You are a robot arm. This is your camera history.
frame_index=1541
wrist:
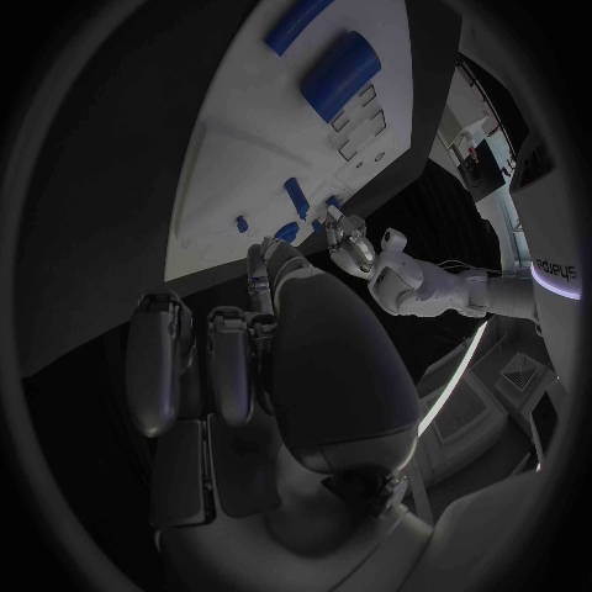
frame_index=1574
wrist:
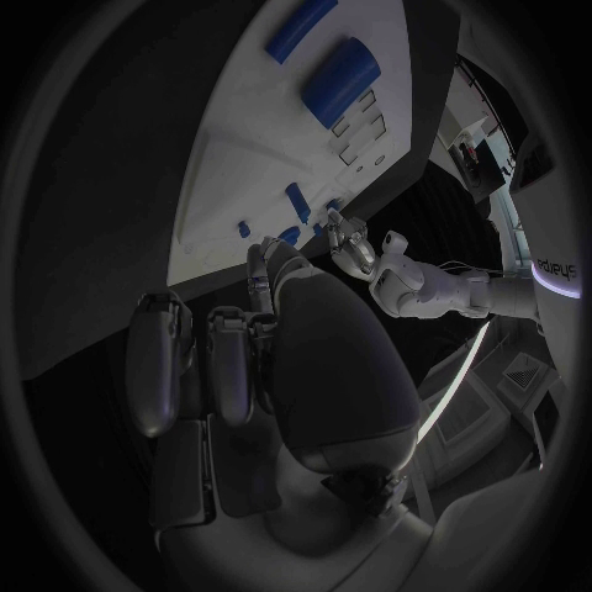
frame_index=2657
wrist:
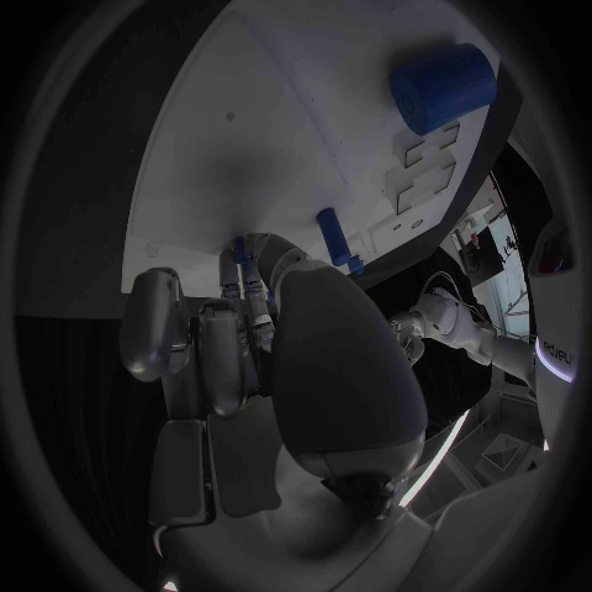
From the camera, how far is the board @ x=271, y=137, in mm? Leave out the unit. 66
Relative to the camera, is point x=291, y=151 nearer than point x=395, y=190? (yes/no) yes
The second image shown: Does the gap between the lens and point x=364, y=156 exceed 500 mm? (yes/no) no
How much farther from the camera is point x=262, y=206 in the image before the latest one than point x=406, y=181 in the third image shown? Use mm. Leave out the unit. 87
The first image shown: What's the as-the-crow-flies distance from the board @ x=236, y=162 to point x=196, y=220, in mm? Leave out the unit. 64
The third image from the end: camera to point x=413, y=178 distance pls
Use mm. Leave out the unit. 523
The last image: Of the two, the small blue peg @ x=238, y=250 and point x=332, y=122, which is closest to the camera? point x=332, y=122
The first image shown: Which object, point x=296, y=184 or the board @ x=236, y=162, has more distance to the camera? point x=296, y=184
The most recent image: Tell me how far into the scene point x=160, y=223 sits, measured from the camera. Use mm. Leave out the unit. 79
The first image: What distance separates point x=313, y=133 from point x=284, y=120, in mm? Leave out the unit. 47
